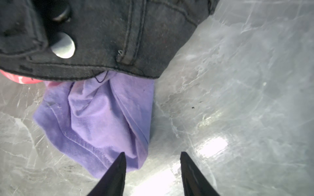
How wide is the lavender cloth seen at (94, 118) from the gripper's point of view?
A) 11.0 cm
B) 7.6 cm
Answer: A
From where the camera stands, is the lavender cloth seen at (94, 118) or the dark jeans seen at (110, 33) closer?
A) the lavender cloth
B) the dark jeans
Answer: B
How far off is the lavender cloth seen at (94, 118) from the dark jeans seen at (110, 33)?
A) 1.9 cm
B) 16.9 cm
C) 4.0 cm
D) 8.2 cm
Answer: D
